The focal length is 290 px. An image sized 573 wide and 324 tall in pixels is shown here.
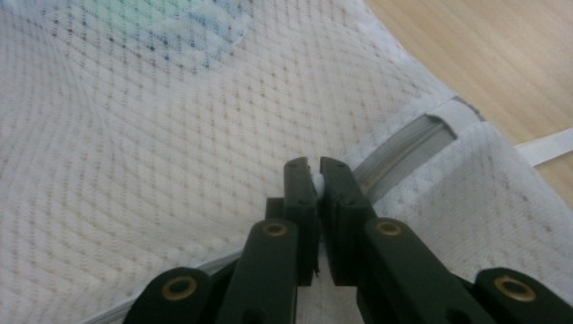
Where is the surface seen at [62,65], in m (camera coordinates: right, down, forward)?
(-0.114, -0.050, 0.149)

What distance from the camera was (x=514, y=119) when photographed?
0.464ft

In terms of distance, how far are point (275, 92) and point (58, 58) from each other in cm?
11.4

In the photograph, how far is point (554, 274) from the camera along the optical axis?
9.5 cm

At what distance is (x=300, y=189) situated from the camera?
8.5 cm

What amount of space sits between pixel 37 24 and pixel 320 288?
0.639ft

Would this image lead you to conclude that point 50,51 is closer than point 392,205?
No

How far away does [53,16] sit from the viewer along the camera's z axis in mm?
154

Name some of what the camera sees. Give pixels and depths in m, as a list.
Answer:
- zipper [407,143]: 0.111 m
- white strap [545,143]: 0.137 m
- bag [137,135]: 0.137 m

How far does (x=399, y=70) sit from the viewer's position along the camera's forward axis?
0.466 feet

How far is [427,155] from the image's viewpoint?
0.107m

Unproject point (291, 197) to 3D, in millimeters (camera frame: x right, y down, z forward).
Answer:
(2, 10, 81)

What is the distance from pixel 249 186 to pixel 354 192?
6.0cm

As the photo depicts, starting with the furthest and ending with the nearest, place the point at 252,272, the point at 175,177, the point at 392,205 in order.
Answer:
the point at 175,177
the point at 392,205
the point at 252,272

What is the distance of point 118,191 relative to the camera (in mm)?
129

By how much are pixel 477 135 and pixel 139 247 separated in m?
0.141

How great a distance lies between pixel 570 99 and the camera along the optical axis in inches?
5.69

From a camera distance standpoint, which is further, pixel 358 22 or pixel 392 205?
pixel 358 22
